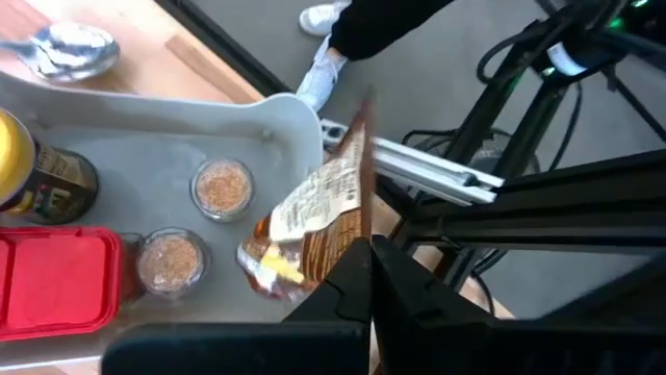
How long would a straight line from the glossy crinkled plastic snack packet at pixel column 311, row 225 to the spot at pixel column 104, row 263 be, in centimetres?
Around 10.0 cm, point to point.
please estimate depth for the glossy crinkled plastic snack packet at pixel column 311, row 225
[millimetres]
I'd say 137 mm.
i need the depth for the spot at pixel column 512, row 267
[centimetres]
Looks like 138.8 cm.
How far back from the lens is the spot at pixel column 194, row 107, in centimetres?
I'd estimate 21.0 cm.
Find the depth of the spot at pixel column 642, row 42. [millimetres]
Roughly 293 mm.
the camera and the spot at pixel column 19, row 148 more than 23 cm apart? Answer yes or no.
No
